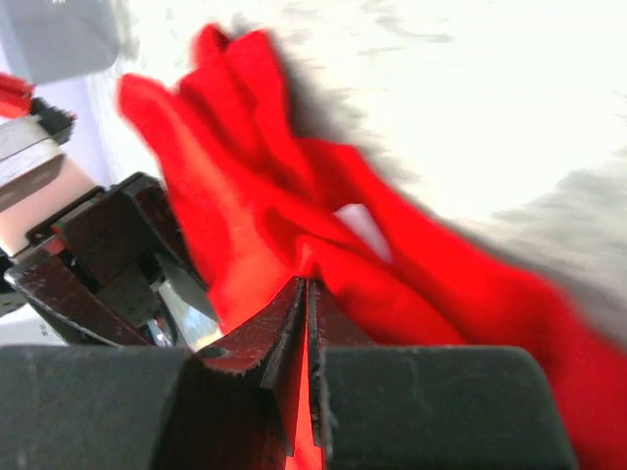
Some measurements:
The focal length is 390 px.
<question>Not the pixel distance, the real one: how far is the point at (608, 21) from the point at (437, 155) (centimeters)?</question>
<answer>5 cm</answer>
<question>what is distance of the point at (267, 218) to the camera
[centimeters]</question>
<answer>14 cm</answer>
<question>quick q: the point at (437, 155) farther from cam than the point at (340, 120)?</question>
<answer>no</answer>
